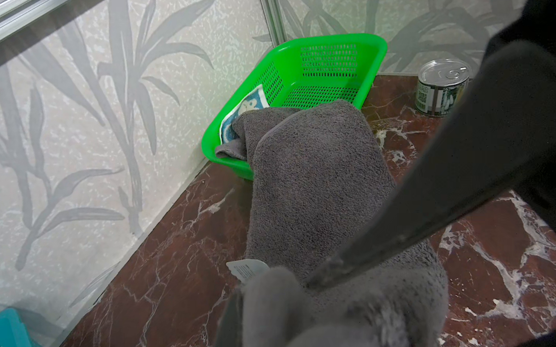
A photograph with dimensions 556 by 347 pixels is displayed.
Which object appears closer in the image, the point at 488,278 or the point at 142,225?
the point at 488,278

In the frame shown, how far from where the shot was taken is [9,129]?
330 millimetres

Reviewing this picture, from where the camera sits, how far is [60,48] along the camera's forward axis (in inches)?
14.05

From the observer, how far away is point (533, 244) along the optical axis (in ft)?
1.17

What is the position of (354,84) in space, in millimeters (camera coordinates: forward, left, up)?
(609, -167, 188)

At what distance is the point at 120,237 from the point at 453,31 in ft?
2.57

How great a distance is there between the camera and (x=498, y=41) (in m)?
0.08

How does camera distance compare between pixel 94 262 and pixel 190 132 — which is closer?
pixel 94 262

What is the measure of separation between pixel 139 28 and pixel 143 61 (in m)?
0.05

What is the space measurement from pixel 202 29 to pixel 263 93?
191 millimetres

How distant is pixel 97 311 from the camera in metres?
0.44

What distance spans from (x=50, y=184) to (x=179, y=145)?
0.25m

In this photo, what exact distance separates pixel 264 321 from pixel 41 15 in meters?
0.45

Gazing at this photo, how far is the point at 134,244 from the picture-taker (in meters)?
0.53

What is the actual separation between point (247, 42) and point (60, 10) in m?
0.43

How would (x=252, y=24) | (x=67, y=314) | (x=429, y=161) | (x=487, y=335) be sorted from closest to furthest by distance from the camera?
(x=429, y=161) → (x=487, y=335) → (x=67, y=314) → (x=252, y=24)

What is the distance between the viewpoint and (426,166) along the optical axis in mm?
68

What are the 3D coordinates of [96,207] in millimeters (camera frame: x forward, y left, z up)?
(458, 342, -60)

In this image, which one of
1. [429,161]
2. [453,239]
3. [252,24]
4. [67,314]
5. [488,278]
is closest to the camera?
[429,161]

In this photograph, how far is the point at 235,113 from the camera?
1.749 ft

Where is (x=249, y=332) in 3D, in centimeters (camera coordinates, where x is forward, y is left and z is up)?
(7.5, 0.8, -4.1)

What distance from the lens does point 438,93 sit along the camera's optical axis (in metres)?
0.48

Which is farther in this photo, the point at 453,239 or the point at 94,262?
the point at 94,262
